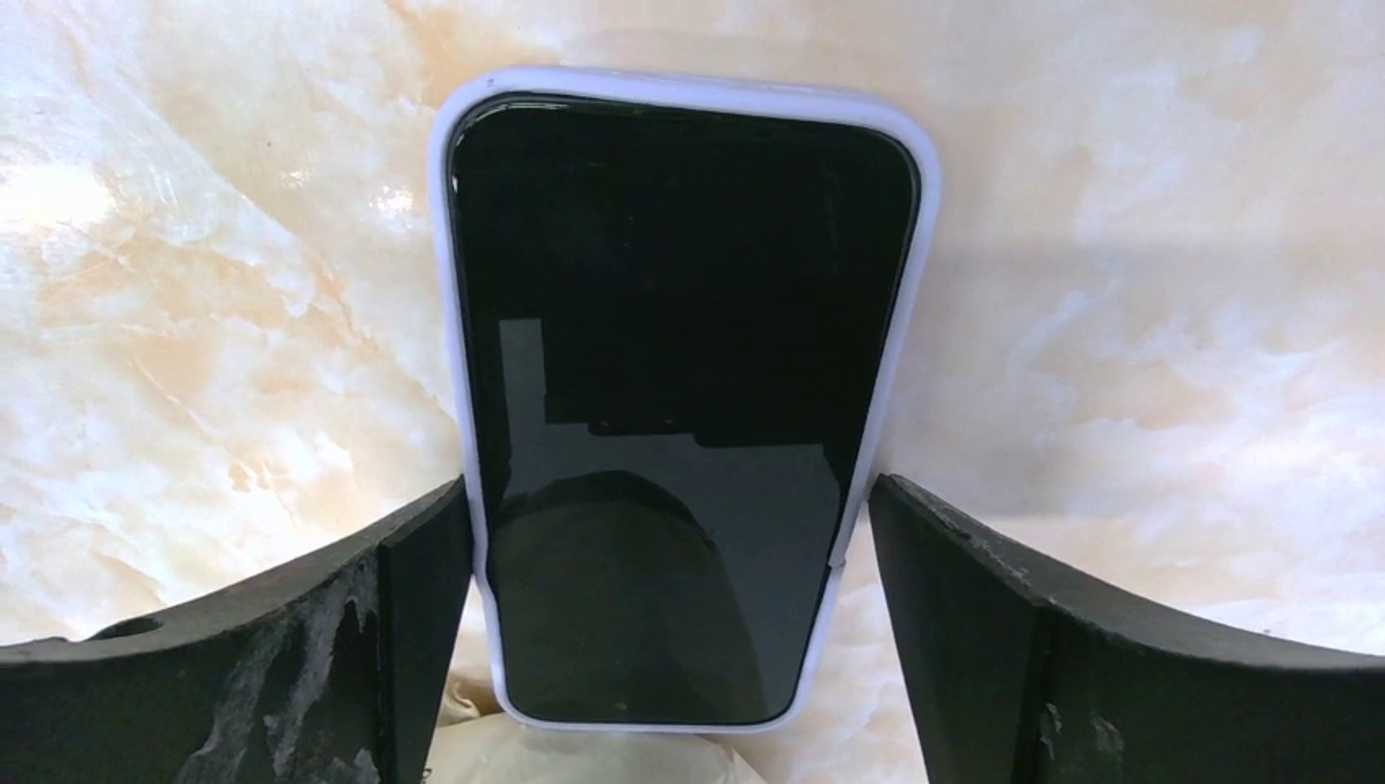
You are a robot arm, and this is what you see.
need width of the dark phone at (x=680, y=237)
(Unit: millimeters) I'd estimate 73 mm.
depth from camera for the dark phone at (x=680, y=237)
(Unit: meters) About 0.114 m.
